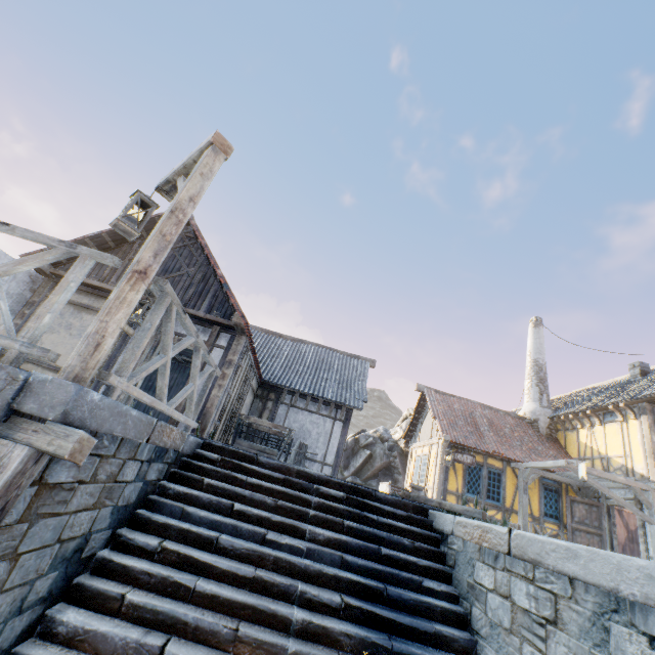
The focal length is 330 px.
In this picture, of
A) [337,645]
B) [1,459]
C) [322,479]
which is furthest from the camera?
[322,479]

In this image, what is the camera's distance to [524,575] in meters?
3.49

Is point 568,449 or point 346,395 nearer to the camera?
point 346,395

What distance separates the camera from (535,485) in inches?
546

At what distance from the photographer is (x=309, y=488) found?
5.71 meters

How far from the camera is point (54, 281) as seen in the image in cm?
918

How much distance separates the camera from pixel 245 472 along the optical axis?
570 cm

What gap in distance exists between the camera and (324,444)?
13.3m

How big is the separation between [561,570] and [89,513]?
179 inches

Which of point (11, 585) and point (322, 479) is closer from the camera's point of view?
point (11, 585)

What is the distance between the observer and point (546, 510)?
13508 millimetres

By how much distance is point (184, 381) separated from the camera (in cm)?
1407

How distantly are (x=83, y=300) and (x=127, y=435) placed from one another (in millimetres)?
7696

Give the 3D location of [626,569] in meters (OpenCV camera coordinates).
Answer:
(2.27, 1.83, 2.48)

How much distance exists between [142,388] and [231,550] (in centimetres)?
1159

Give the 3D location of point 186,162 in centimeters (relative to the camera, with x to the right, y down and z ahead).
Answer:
(-171, -200, 397)

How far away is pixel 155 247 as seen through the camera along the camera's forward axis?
3.04m

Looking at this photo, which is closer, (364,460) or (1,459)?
(1,459)

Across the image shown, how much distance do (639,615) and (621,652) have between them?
32cm

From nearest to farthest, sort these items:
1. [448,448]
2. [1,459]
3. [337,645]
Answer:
[1,459] → [337,645] → [448,448]

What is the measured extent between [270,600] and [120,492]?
6.97 ft

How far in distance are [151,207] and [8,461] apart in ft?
10.6

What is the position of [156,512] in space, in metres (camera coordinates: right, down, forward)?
(-2.35, 2.53, 4.48)
